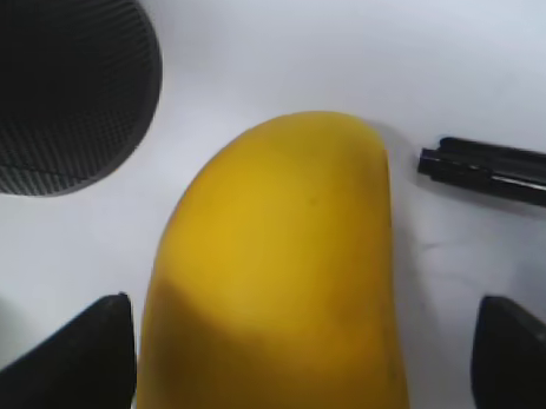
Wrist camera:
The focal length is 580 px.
Of the surface at x=506, y=309 and the surface at x=56, y=187, the one in front from the camera's view is the surface at x=506, y=309.
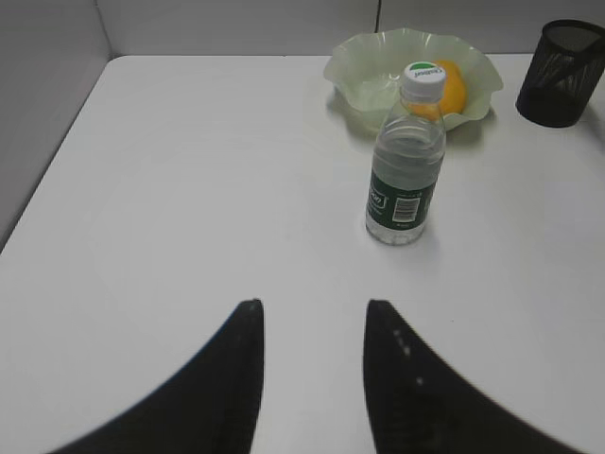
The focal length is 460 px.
Of the pale green wavy plate seen at x=368, y=71 and the surface at x=388, y=355, the one in front from the camera's view is the surface at x=388, y=355.
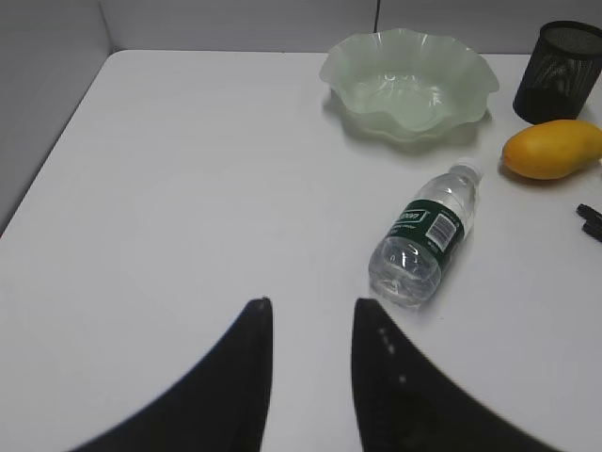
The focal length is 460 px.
Of the surface at x=201, y=354 and the empty wavy pale-green plate seen at x=409, y=83, the one in front from the camera's view is the surface at x=201, y=354.
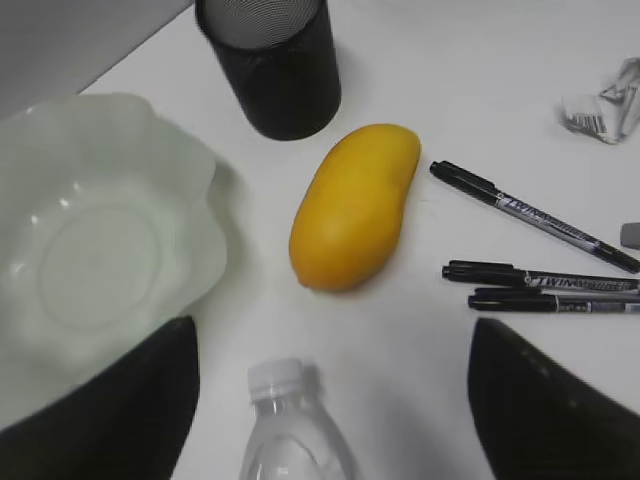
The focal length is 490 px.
Of the plate seen at x=101, y=240 and the mango seen at x=355, y=205, the one in front from the camera's view is the mango.
